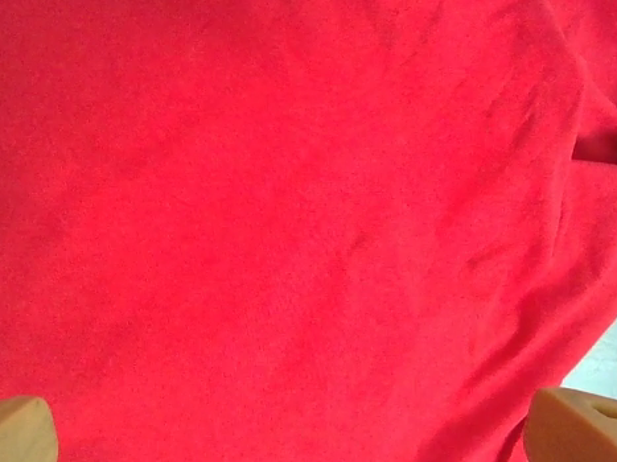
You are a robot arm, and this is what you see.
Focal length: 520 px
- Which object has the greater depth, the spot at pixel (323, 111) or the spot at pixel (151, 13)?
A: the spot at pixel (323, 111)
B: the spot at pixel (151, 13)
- A: the spot at pixel (323, 111)
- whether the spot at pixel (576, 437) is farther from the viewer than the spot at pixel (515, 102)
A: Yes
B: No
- B: No
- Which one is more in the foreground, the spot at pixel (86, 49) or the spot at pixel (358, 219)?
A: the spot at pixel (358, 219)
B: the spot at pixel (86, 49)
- B: the spot at pixel (86, 49)
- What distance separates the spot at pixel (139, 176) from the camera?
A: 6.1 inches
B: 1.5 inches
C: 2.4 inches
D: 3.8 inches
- A: 6.1 inches
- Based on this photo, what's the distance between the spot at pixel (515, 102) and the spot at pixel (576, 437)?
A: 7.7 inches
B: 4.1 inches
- A: 7.7 inches
